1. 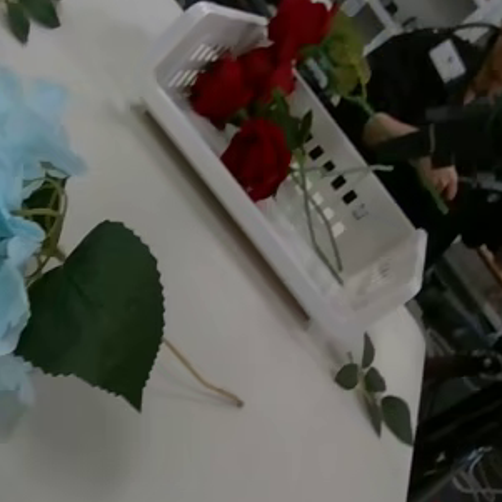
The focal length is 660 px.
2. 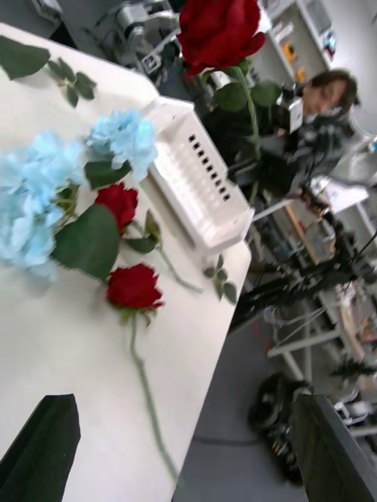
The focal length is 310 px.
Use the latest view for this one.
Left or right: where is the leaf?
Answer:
Left.
